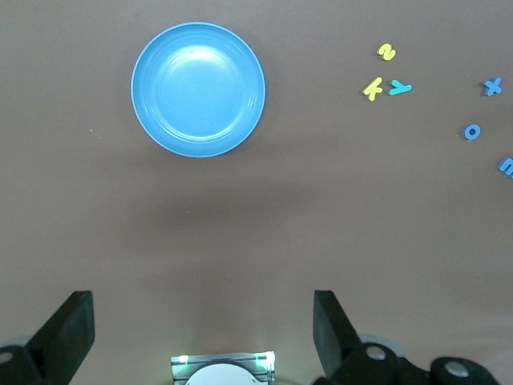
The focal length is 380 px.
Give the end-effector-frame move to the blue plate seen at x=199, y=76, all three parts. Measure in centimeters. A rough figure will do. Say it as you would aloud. four centimetres left, then fifteen centimetres up, then forty-two centimetres forward
